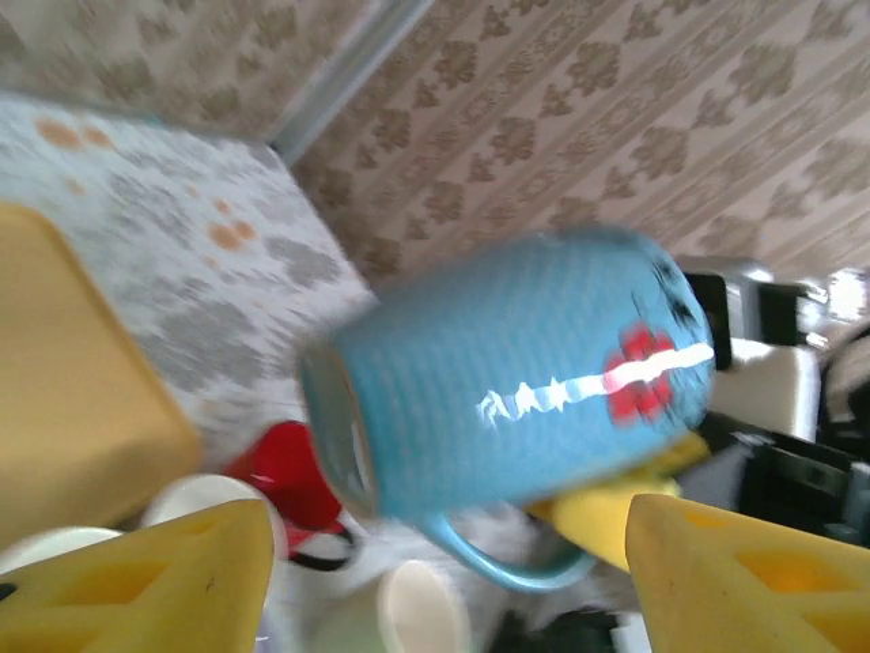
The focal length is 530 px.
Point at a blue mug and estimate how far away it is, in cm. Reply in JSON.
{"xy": [524, 373], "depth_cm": 13.1}
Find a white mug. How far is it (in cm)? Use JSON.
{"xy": [409, 611], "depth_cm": 40.4}
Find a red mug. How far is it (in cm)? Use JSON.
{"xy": [279, 465], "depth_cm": 44.2}
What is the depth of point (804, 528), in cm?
17.9
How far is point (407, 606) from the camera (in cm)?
40.3
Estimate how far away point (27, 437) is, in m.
0.348
